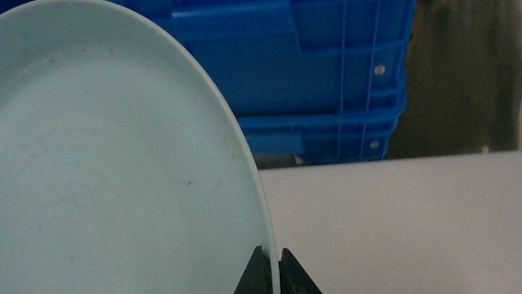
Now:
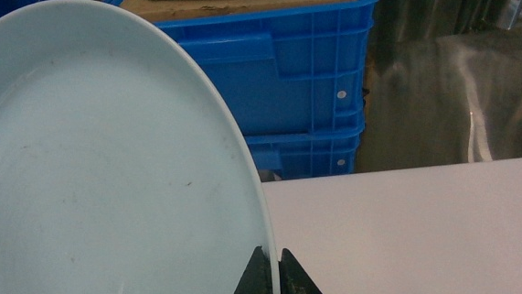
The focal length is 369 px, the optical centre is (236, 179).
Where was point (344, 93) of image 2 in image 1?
[382, 69]
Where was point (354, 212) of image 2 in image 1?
[387, 212]
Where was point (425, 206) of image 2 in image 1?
[474, 206]
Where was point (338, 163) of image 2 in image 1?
[371, 146]
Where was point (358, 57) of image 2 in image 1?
[405, 24]
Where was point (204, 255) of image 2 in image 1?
moved
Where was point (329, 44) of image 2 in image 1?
[367, 9]
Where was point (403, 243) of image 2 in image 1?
[444, 253]
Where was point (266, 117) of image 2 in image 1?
[285, 96]
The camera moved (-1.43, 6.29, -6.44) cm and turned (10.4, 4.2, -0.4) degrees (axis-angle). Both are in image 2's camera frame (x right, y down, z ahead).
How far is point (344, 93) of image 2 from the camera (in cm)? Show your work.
Match in image 1: (382, 69)
Lens distortion: small
Without the rotation = (382, 69) rotated by (-10.4, -4.2, 0.4) degrees = (347, 142)
Disparity in y = 142 - 93 = 49 px
Pixels from centre = 142 - 179 = -37 px
Depth = (focal length × move down - pixels from centre × move ahead) / disparity = (369 × 6.29 - (-37) × (-6.44)) / 49 = (2321.01 - 238.28) / 49 = 2082.73 / 49 = 42.5 cm
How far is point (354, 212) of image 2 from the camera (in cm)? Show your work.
Match in image 1: (387, 212)
Lens distortion: small
Without the rotation = (387, 212) rotated by (-10.4, -4.2, 0.4) degrees = (360, 281)
Disparity in y = 281 - 212 = 69 px
Pixels from centre = 281 - 179 = 102 px
Depth = (focal length × move down - pixels from centre × move ahead) / disparity = (369 × 6.29 - 102 × (-6.44)) / 69 = (2321.01 - (-656.88)) / 69 = 2977.89 / 69 = 43.2 cm
